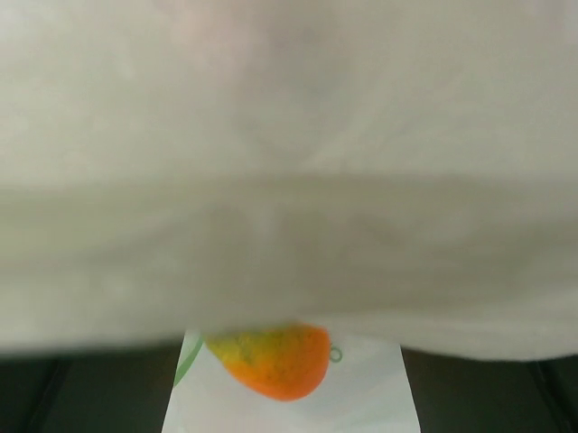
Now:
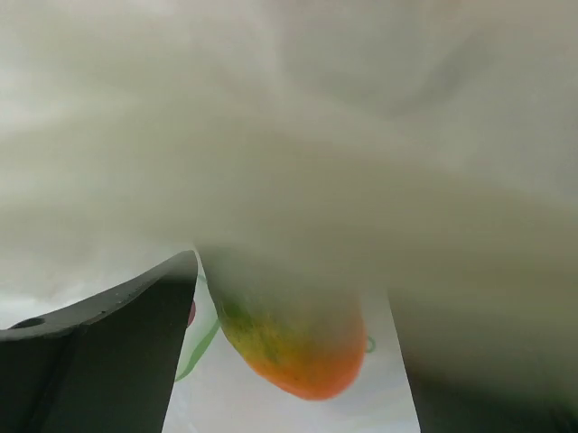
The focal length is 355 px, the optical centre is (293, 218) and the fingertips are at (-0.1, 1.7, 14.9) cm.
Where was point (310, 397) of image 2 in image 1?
[282, 396]
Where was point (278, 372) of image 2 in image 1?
[253, 372]
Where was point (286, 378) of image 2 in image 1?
[261, 378]
